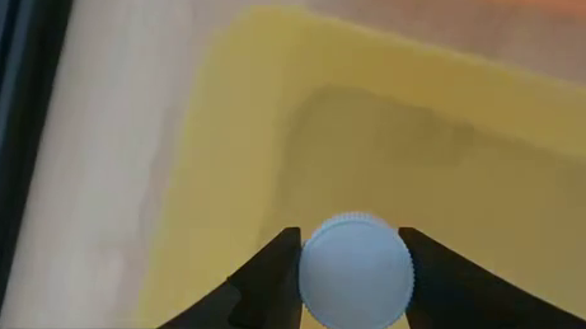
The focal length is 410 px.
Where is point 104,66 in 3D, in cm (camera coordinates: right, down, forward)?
(-8.6, -4.5, 19.4)

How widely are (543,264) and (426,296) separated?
0.09 metres

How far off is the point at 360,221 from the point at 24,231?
0.626 feet

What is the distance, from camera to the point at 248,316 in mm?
62

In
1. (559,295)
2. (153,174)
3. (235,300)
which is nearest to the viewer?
(235,300)

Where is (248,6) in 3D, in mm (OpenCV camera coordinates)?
(-18, -65, 172)

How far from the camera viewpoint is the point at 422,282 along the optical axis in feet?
0.28

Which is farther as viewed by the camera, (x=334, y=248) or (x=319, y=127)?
(x=319, y=127)

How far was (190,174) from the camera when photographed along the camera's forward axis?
18.2 cm

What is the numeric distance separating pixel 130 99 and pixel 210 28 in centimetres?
4.9

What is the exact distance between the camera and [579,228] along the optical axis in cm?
13.8

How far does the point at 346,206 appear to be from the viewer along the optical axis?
16.2 centimetres

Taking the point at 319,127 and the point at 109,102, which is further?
the point at 109,102

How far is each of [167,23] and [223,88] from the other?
0.04 meters

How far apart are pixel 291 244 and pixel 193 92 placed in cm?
10.8

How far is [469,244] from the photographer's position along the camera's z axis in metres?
0.15

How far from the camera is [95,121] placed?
7.71 inches

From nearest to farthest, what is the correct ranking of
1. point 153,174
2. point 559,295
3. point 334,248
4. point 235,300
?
point 235,300 → point 334,248 → point 559,295 → point 153,174

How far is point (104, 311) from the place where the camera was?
0.20 m

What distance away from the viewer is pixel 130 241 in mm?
193

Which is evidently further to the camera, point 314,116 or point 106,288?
point 106,288

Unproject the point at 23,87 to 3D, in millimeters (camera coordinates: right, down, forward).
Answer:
(-121, -35, 192)

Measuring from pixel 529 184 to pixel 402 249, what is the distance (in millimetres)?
80
